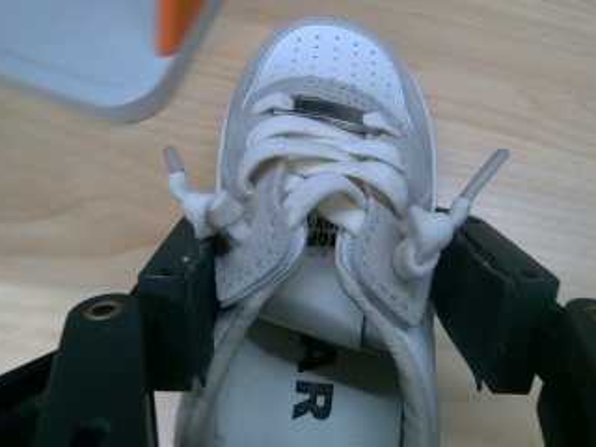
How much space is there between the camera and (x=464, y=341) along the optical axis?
8.5 cm

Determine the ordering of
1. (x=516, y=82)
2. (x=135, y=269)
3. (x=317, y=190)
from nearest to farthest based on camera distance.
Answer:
(x=317, y=190) → (x=135, y=269) → (x=516, y=82)

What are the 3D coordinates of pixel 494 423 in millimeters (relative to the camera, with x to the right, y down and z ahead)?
(65, 66, 133)

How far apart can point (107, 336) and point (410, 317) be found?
0.180 ft

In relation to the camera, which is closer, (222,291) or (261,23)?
(222,291)

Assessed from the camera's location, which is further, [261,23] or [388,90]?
[261,23]

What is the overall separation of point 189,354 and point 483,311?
0.056m

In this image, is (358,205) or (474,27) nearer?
(358,205)

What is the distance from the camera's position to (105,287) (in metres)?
0.149

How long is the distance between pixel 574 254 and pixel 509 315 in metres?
0.102

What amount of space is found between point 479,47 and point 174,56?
0.131 m

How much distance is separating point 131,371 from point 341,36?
4.17 inches

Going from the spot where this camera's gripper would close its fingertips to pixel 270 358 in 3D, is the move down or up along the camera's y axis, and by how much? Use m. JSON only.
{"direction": "down", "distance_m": 0.024}

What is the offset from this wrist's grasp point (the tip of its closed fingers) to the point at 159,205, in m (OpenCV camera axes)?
(-0.062, -0.013, 0.045)

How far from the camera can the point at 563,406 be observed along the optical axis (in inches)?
2.56

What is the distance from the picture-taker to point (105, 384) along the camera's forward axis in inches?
2.03

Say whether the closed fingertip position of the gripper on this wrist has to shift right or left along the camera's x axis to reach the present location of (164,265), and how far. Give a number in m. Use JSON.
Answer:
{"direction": "left", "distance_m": 0.032}

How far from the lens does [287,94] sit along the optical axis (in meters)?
0.094

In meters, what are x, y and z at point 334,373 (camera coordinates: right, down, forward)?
(0.008, 0.034, 0.091)

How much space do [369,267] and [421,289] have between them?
0.042 ft

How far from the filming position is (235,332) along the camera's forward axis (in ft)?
0.275

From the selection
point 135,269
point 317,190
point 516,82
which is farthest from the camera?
point 516,82

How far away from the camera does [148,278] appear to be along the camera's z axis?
0.069 m

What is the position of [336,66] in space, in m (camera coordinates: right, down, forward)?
(0.010, -0.041, 0.106)

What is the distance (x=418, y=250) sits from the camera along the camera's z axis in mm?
78

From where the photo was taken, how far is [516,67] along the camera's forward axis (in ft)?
0.570

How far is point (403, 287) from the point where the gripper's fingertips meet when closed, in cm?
3.4
